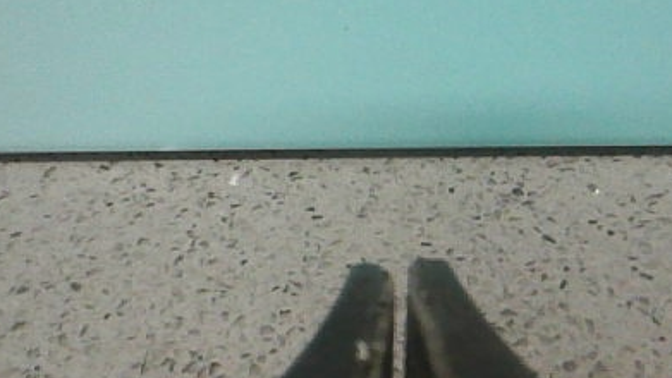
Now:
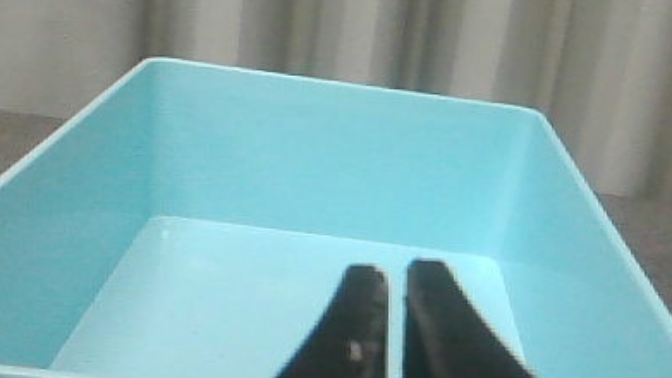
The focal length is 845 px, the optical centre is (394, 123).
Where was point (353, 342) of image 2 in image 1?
on the gripper
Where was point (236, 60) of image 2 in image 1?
out of view
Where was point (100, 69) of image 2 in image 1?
out of view
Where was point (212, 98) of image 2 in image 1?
out of view
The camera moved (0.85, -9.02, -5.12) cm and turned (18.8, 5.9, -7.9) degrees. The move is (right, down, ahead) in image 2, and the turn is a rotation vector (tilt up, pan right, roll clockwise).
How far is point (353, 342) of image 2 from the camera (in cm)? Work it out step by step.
In image 1: it moves with the camera, so can't triangulate
Depth by eye ≈ 8.6 cm
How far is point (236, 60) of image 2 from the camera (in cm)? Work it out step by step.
In image 1: out of view, so can't triangulate
Depth by eye ≈ 64.1 cm
